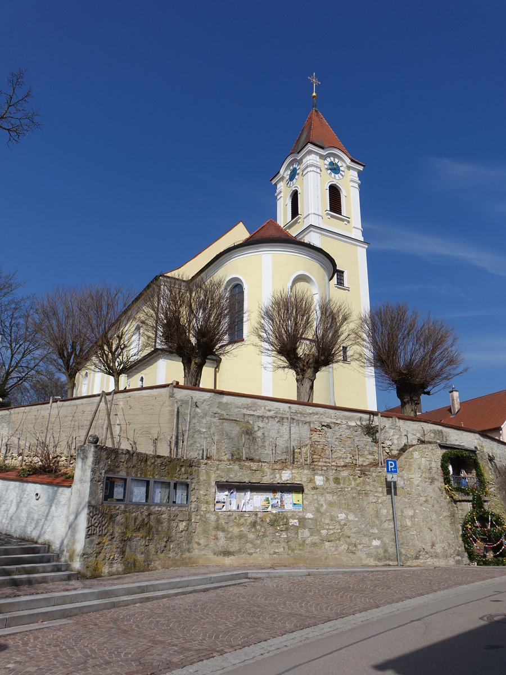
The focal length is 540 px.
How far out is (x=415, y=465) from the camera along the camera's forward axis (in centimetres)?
1512

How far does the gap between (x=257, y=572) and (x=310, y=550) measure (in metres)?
2.48

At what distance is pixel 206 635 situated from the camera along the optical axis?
6.36 metres

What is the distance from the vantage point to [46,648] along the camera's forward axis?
18.8ft

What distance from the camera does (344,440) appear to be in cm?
1590

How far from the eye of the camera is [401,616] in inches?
297

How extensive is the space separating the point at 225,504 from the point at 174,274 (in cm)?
2234

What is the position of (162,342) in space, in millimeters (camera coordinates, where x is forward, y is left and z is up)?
(21203, 3582, -189)

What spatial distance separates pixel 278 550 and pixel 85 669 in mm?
7513

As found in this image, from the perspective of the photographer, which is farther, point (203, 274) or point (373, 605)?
point (203, 274)

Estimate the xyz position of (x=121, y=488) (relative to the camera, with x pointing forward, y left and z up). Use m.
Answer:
(10.09, 2.47, -2.83)

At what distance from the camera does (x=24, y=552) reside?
9.20m

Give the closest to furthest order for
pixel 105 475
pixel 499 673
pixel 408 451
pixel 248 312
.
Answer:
pixel 499 673
pixel 105 475
pixel 408 451
pixel 248 312

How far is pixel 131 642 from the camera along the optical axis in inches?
236

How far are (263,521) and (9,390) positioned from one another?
82.0ft

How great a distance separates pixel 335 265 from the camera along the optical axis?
29641 mm

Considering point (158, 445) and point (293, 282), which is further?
point (293, 282)

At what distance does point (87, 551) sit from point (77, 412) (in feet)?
21.5

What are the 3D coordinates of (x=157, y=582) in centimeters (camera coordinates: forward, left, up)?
(873, 155, -398)

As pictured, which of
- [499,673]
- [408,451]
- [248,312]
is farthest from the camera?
[248,312]

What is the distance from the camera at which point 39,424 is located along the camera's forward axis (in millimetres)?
16344

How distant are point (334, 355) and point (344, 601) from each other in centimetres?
1323

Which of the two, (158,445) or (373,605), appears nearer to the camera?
(373,605)
